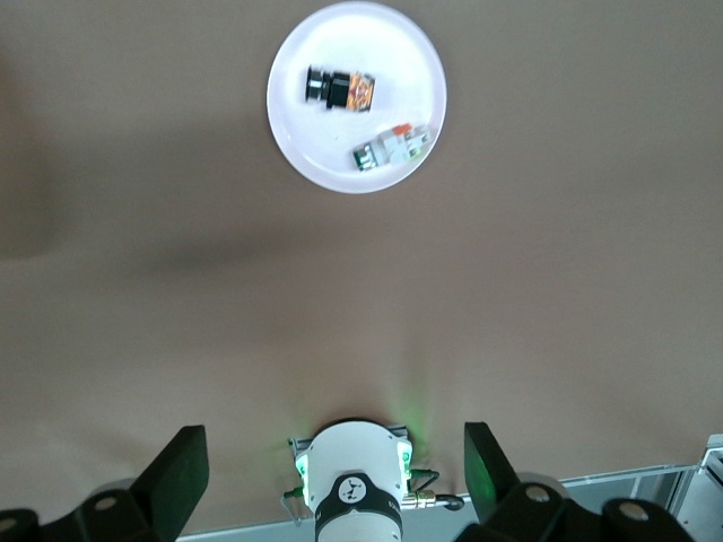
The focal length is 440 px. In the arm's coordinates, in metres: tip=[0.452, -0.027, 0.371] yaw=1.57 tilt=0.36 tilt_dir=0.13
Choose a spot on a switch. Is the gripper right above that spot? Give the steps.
Switch: pixel (340, 89)
Spot straight below the gripper: (334, 178)
Offset right in the picture ≈ 0.010 m
Offset up in the picture ≈ 0.093 m
Picture right, in the arm's axes = (cos(yaw), sin(yaw)) = (cos(1.57), sin(1.57)) = (0.001, 1.000)
Picture up, in the arm's axes = (-sin(yaw), cos(yaw)) = (-1.000, 0.001)
Move = offset right * picture right + offset up * picture up = 0.010 * (0.001, 1.000) + 0.093 * (-1.000, 0.001) = (-0.093, 0.010) m
New position = tip + move = (0.452, -0.027) + (-0.093, 0.010) = (0.359, -0.017) m
Length of the move = sqrt((-0.093)^2 + 0.010^2) = 0.094 m
Lined up (within 0.02 m)? 0.094 >= 0.02, so no
